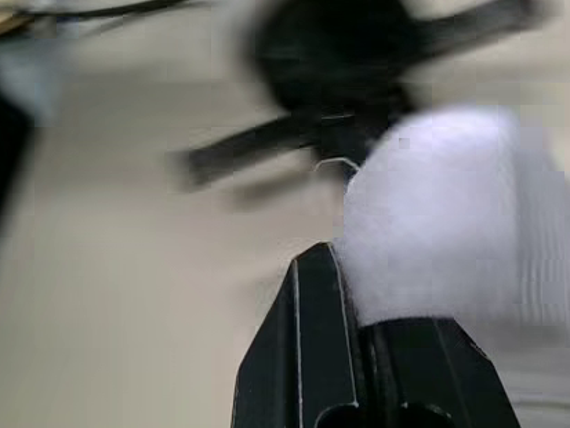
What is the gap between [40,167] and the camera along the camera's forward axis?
0.803ft

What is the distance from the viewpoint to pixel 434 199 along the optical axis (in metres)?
0.074

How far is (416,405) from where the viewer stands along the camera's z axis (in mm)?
60

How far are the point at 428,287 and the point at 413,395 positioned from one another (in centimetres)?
1.5

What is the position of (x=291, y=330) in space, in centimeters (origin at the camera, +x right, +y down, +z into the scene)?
(0.1, 1.5, 6.9)

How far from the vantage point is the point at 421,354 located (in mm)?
66

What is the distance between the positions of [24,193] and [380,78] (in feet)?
0.529

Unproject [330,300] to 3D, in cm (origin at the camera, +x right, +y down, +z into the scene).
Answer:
(0.6, 1.1, 7.1)

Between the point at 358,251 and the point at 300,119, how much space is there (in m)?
0.112

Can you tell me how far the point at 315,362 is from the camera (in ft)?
0.211

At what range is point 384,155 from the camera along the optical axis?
8.4cm

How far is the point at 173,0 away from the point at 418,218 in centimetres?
26.6

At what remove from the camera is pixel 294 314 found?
0.070m

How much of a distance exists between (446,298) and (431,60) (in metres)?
0.128

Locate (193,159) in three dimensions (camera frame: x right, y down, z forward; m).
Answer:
(-0.031, -0.019, 0.189)

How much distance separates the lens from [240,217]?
213 millimetres

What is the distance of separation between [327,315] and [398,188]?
0.069 ft

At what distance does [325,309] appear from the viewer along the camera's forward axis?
7.0 cm
